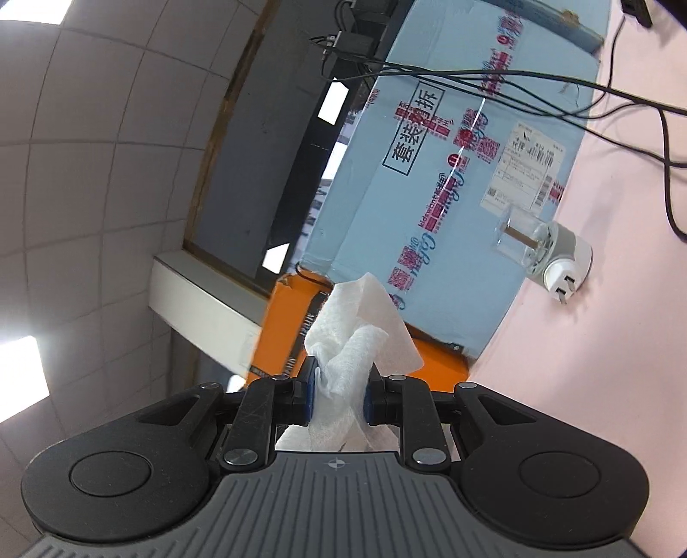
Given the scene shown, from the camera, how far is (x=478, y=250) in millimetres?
386

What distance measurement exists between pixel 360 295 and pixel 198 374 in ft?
12.170

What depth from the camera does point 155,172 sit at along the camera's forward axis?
201.2 centimetres

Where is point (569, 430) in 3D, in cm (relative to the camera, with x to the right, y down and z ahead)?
(5.5, 3.3, 5.4)

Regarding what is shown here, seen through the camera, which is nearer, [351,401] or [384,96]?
[351,401]

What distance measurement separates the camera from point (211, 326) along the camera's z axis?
236.8 cm

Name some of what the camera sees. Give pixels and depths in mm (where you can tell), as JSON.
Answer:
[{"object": "crumpled white paper towel", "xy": [361, 326]}, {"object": "pink table", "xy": [601, 344], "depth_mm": 156}]

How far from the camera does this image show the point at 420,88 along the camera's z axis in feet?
1.193

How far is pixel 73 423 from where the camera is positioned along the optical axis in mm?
1986

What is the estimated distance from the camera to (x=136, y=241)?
2.149m

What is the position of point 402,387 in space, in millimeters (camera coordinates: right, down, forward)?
(20, 30, 91)

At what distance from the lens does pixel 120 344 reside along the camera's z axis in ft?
7.905

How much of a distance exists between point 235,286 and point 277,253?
160.1cm

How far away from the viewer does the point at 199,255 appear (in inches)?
108.57

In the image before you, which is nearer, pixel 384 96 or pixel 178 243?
pixel 384 96

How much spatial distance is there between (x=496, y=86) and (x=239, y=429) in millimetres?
461

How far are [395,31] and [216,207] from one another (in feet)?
9.493

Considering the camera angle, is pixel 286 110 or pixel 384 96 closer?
pixel 384 96
